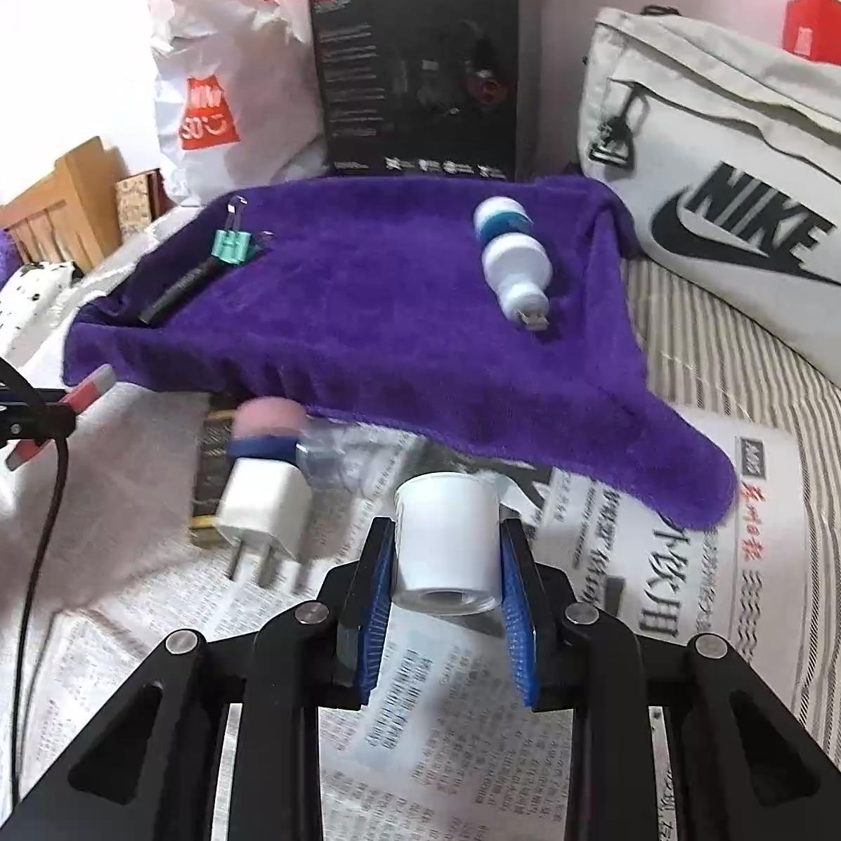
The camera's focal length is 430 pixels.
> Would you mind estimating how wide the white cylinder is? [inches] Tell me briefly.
Roughly 1.0 inches.
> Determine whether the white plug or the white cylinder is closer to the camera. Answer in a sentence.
The white cylinder is nearer the lens.
